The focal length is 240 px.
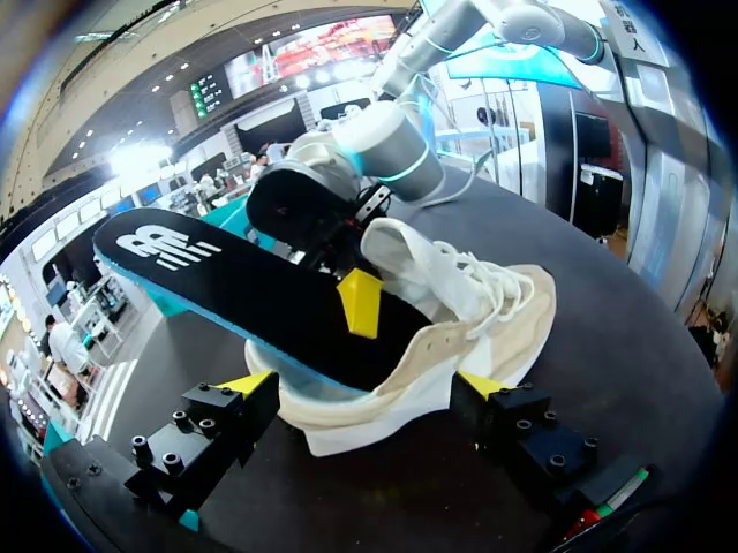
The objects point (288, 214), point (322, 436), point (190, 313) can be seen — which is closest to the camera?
point (322, 436)

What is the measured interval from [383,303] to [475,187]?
1.937ft

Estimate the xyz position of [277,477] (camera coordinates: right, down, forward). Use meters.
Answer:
(-0.082, 0.179, 0.159)

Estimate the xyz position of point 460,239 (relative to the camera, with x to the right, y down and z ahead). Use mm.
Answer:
(164, -75, 399)

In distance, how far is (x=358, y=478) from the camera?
0.152 meters

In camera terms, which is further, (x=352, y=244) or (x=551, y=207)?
(x=551, y=207)

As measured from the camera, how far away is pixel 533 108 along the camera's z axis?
1.184 m

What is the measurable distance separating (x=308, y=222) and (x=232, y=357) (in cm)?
24.0

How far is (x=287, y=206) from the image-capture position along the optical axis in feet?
0.611

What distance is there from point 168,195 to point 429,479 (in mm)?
6917

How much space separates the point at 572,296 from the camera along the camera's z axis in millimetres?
229

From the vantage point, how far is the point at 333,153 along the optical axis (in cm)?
25.8

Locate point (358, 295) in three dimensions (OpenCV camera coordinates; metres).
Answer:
(-0.005, 0.008, 0.145)

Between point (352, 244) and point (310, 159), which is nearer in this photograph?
point (352, 244)

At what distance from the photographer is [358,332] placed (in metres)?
0.138

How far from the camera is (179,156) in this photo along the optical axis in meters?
4.691

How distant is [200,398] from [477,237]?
0.426 m

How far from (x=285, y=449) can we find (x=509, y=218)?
519mm

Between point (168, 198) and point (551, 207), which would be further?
point (168, 198)

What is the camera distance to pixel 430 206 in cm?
54.1

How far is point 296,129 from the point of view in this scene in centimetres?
514.3

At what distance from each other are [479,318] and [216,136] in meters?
7.381

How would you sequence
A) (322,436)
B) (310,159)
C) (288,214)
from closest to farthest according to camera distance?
(322,436)
(288,214)
(310,159)
